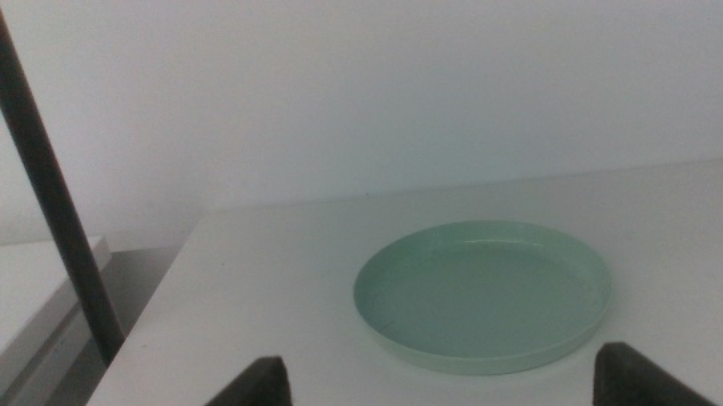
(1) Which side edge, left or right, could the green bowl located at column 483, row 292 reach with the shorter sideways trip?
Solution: Right
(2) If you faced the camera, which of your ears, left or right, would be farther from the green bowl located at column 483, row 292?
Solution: Right
